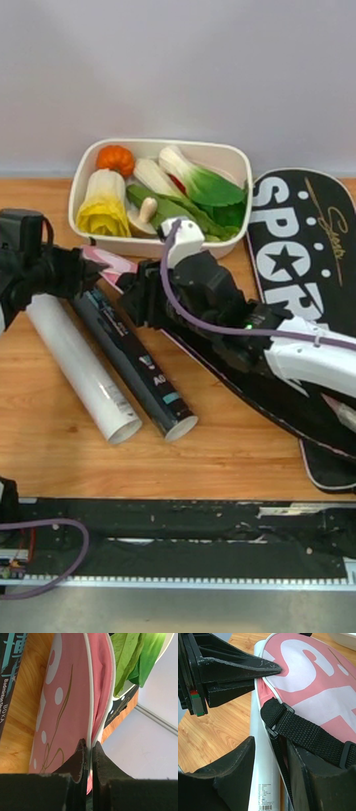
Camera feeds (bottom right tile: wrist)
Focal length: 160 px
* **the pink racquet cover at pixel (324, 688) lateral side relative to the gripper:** right
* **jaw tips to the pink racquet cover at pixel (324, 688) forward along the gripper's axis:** 4 cm
